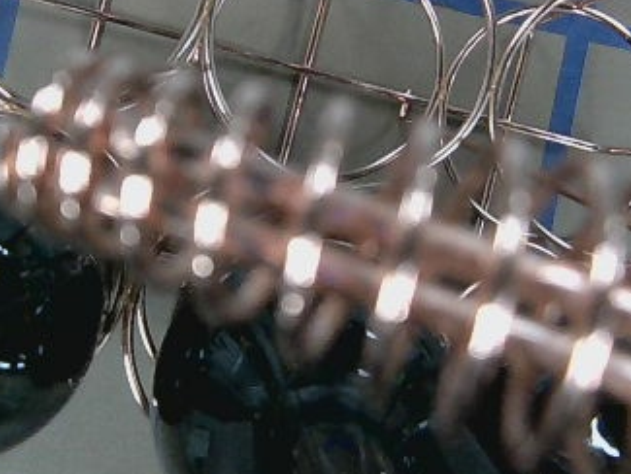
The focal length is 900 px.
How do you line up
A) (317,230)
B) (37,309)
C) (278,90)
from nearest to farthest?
(317,230) → (37,309) → (278,90)

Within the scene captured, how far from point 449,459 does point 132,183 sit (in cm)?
6.7

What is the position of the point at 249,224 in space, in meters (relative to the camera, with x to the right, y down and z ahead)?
(-0.011, -0.002, 0.144)

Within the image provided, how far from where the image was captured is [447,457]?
14.7cm

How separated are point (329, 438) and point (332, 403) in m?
0.018

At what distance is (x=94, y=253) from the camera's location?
0.212m

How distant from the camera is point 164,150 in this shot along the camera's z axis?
14.8 centimetres

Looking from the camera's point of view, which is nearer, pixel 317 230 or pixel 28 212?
pixel 317 230

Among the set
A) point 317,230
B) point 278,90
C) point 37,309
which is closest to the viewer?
point 317,230

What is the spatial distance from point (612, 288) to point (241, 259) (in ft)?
0.189

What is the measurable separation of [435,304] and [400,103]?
0.241 meters

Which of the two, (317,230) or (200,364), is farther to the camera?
(200,364)

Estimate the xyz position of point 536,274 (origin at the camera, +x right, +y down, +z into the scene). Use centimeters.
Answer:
(3.3, 0.6, 13.8)

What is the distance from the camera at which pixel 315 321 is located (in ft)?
0.643

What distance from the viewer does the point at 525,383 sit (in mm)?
226

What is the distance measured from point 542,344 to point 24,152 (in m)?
0.096

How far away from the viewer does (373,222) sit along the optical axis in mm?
141

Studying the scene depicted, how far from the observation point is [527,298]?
13.8 cm

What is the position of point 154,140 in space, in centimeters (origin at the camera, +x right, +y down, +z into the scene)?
(-2.7, -1.6, 15.0)

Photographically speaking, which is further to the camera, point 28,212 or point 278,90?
point 278,90

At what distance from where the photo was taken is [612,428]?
0.211 m

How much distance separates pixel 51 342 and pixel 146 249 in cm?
5.6

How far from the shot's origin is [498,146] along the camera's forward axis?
37.6 centimetres
